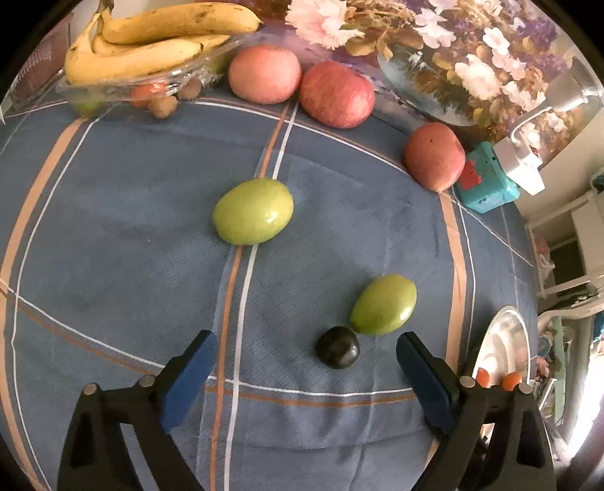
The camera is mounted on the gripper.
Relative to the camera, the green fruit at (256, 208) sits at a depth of 5.0 inches.
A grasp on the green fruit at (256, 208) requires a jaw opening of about 2.0 inches.
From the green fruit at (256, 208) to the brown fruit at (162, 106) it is 5.5 inches.
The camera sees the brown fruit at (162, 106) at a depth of 5.4 inches.
